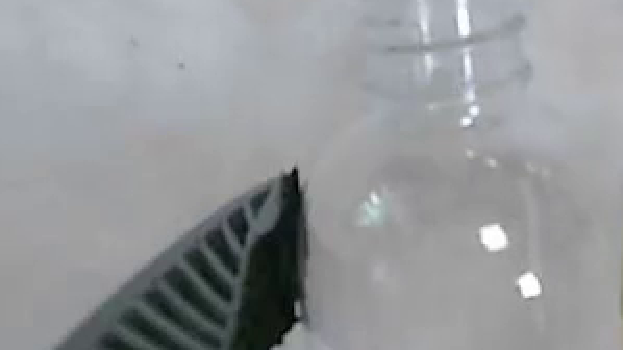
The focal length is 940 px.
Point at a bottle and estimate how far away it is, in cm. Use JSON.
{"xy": [471, 342], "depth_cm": 13.3}
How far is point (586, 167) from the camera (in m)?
0.131
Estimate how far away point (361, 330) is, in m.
0.134
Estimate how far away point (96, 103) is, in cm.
14.0
